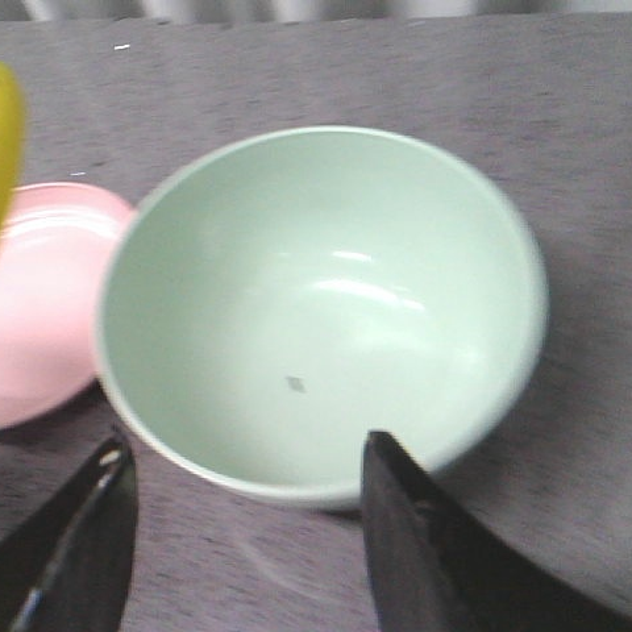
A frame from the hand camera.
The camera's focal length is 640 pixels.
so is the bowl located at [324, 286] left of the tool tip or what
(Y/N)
N
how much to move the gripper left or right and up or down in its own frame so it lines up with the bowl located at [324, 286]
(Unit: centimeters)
right by 5.2; down by 5.3
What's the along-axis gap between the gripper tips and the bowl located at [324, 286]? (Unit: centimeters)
25.7
